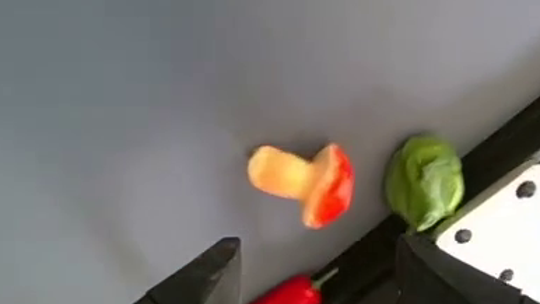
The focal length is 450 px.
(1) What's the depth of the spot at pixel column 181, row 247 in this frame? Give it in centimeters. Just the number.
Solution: 18.2
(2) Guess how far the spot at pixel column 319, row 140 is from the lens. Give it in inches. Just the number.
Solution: 6.6
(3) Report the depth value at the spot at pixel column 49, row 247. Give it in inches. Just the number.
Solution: 6.5
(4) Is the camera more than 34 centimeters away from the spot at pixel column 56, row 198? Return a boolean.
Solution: False
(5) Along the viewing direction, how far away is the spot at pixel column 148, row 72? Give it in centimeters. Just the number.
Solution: 13.7
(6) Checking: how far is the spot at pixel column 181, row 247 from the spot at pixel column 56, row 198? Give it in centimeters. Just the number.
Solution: 5.1
